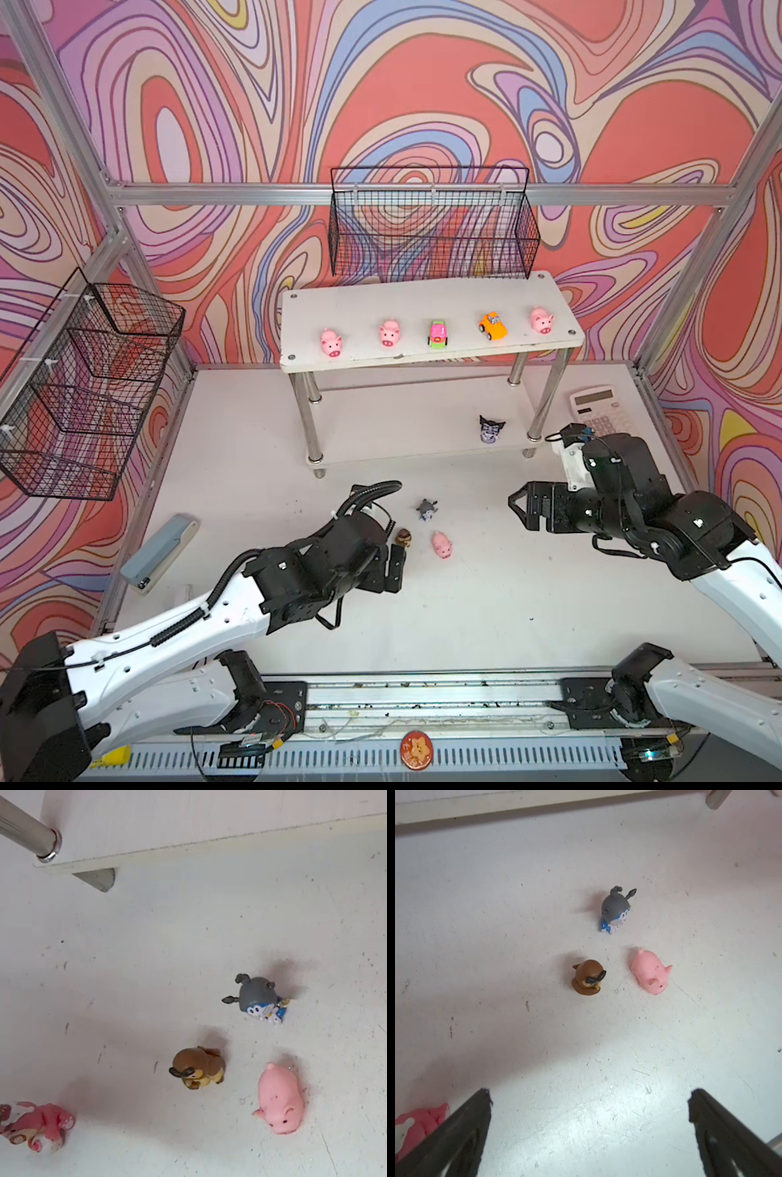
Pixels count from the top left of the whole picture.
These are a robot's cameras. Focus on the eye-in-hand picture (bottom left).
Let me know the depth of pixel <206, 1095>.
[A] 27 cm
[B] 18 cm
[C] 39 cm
C
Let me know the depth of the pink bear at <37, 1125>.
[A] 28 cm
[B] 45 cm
B
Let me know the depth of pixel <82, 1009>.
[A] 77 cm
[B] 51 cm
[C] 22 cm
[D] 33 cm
B
